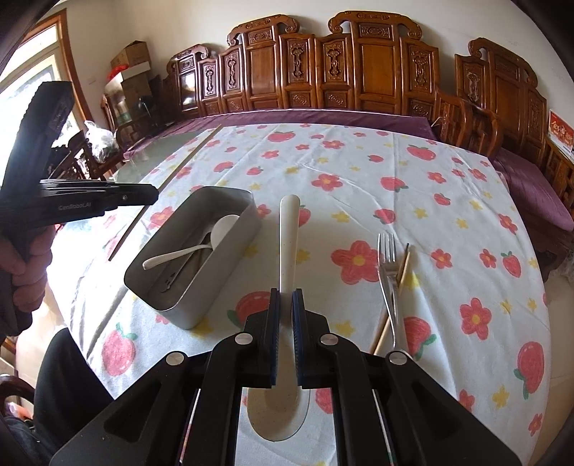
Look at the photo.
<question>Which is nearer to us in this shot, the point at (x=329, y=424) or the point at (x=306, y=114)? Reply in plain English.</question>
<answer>In this photo, of the point at (x=329, y=424) and the point at (x=306, y=114), the one closer to the camera is the point at (x=329, y=424).</answer>
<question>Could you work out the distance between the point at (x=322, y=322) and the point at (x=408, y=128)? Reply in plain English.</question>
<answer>From the point at (x=322, y=322) to the point at (x=408, y=128) it is 104.8 cm.</answer>
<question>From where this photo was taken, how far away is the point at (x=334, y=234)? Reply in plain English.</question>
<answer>The range from the camera to the point at (x=334, y=234) is 30.7 cm.</answer>
